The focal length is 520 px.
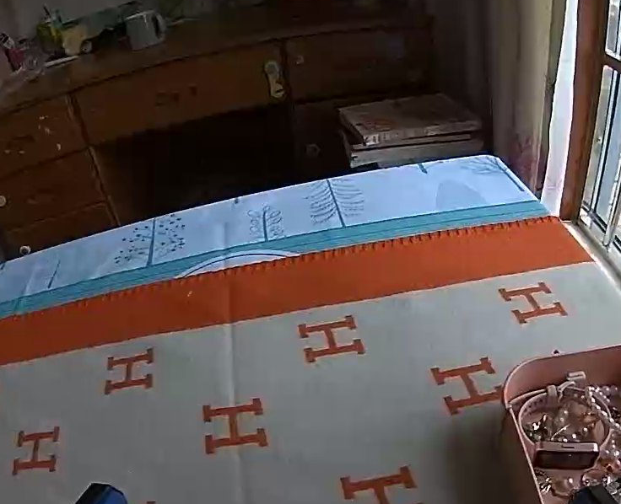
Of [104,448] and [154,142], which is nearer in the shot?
[104,448]

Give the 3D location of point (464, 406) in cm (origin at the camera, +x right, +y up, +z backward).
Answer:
(10.7, -10.6, -33.8)

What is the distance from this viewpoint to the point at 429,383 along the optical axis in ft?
1.179

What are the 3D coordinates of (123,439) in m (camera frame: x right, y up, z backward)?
(-0.144, -0.137, -0.357)

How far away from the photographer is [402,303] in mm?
431

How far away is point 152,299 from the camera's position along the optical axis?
0.483 m

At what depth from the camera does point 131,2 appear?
1442mm

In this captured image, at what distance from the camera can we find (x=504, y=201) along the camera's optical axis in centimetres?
54.0

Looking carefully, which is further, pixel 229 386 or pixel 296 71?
pixel 296 71

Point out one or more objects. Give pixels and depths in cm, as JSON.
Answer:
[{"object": "light strap", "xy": [564, 453], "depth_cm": 27.0}]

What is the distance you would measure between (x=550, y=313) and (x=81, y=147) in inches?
44.20

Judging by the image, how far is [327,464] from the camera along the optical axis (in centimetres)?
31.8

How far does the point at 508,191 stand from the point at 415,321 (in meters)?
0.236

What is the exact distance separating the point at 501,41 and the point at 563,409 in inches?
26.07

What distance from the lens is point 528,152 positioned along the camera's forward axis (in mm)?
798

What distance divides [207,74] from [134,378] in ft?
2.880

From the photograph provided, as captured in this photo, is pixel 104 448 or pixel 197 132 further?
pixel 197 132

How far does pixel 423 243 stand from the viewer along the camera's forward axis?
494 millimetres
